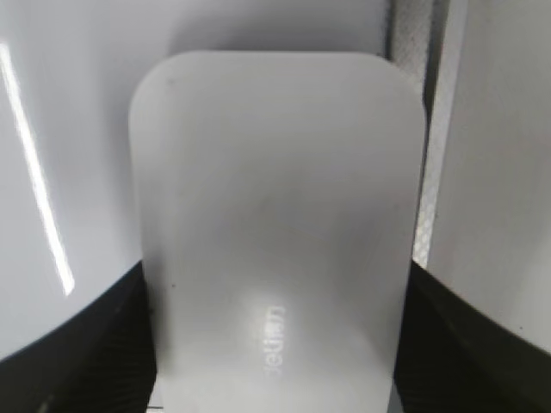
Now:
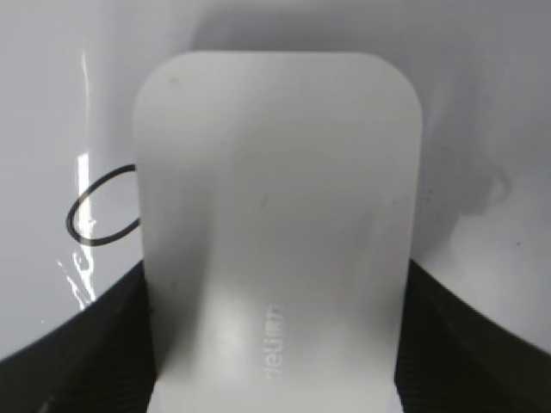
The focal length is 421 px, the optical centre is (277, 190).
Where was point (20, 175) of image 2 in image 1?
out of view
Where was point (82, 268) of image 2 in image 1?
out of view
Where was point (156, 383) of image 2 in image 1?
moved
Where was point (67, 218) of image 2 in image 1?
out of view
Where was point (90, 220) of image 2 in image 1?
out of view
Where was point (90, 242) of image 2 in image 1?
out of view
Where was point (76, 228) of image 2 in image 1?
out of view
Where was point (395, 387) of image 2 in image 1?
moved
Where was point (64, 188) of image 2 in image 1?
out of view
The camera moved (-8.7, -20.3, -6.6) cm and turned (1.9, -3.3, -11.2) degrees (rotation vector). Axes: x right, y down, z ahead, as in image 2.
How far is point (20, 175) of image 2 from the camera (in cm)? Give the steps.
Match in image 1: out of view, so can't triangulate
Depth ≈ 15.9 cm
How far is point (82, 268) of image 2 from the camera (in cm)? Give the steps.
Match in image 1: out of view, so can't triangulate
Depth ≈ 17.0 cm
